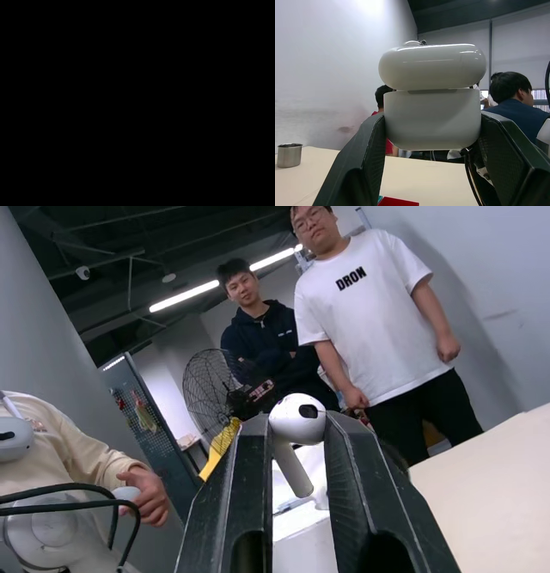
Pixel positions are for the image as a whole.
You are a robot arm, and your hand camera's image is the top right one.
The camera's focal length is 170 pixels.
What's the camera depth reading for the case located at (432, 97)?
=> roughly 9 cm
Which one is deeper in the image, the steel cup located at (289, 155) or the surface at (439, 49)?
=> the steel cup located at (289, 155)
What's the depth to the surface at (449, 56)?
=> roughly 8 cm
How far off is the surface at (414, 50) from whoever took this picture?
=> roughly 8 cm
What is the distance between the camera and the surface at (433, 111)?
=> roughly 9 cm
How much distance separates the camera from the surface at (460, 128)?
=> roughly 8 cm
